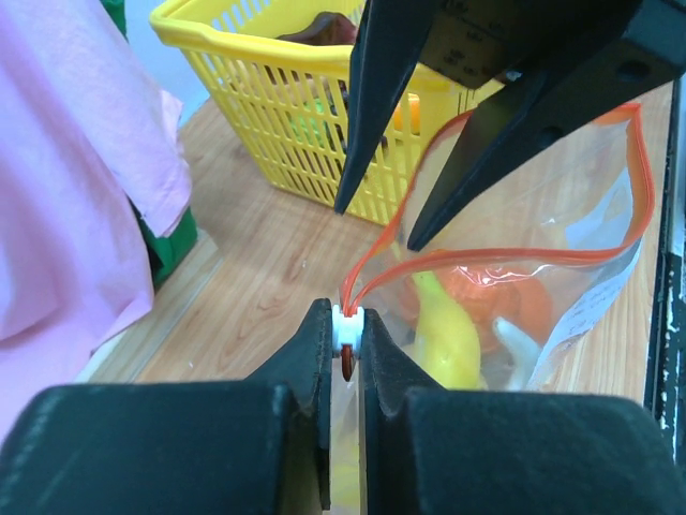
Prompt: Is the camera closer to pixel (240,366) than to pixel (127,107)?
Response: no

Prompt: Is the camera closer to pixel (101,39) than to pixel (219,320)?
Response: yes

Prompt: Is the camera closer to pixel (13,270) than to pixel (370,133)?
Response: no

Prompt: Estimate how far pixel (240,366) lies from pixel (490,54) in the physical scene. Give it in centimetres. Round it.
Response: 37

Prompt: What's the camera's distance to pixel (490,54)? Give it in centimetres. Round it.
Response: 16

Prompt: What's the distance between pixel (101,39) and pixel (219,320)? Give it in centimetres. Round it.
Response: 29

